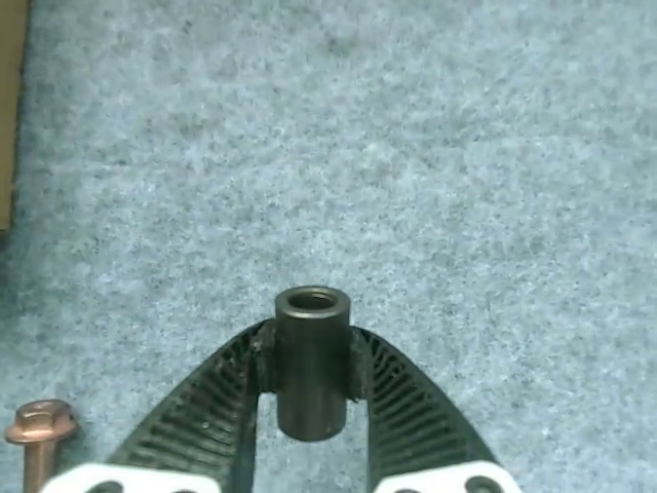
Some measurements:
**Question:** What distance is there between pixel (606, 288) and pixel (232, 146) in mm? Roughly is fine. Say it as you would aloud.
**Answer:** One hundred forty-one millimetres.

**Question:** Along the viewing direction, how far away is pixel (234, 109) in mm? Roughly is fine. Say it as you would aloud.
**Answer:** One hundred sixty-eight millimetres.

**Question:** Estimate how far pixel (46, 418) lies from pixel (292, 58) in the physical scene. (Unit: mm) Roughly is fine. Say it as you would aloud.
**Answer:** One hundred forty-eight millimetres.

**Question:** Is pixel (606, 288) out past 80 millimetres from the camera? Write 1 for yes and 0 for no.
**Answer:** 1

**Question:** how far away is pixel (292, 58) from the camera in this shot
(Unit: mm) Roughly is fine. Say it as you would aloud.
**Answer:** One hundred sixty-nine millimetres.

